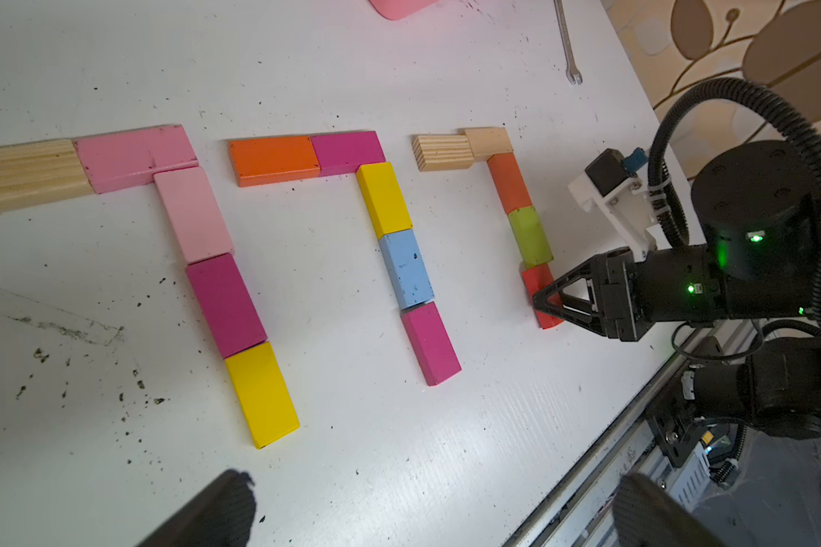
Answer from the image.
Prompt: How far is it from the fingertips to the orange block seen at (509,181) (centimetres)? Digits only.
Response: 35.5

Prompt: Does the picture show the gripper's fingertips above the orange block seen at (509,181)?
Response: no

